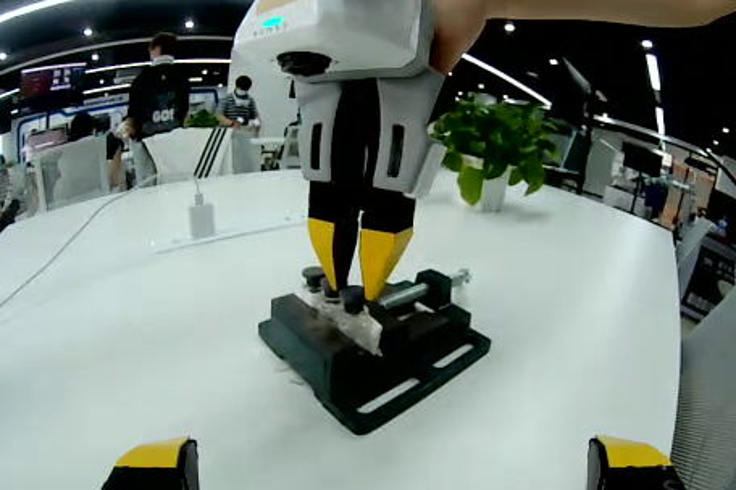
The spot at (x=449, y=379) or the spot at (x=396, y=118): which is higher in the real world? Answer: The spot at (x=396, y=118)
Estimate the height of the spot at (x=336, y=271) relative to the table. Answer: About 3.1 inches
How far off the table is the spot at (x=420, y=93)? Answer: About 7.2 inches
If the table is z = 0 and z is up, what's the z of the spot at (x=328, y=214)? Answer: About 4.4 inches
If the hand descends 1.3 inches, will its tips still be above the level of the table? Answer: Yep
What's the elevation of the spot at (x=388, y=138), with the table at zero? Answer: About 6.3 inches
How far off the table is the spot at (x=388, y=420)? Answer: About 0.0 inches
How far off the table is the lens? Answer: About 6.4 inches
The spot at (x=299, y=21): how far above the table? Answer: About 7.9 inches
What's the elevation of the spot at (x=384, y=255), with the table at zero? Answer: About 3.9 inches
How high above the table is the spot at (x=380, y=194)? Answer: About 5.1 inches
